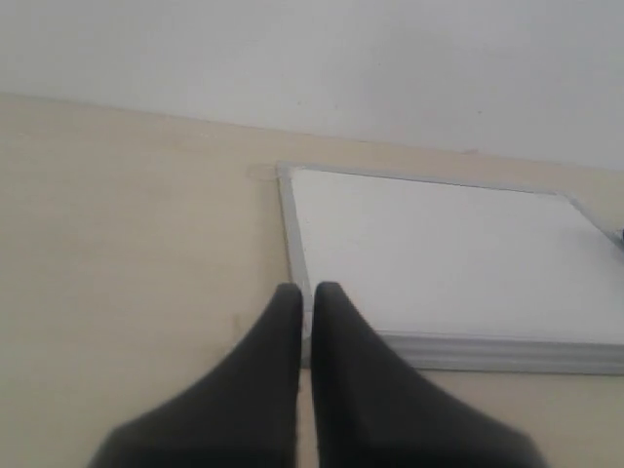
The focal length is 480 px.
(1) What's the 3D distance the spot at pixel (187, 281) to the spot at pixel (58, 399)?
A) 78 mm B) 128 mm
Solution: B)
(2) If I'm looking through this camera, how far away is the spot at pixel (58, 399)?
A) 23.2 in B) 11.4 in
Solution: B)
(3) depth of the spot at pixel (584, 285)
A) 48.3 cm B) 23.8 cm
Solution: A)
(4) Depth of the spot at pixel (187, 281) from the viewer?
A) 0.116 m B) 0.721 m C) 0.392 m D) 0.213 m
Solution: C)
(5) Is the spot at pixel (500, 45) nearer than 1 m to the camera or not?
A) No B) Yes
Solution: B)
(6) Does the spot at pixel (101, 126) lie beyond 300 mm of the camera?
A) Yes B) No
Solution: A)
